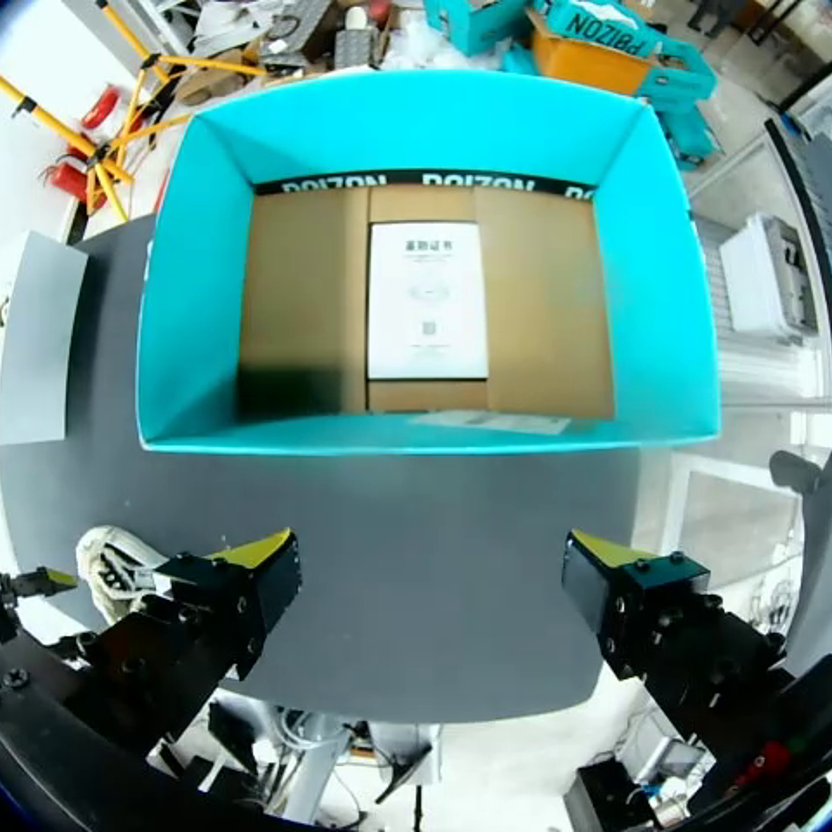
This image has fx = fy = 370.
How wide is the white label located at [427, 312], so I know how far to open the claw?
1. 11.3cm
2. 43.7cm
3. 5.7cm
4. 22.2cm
1
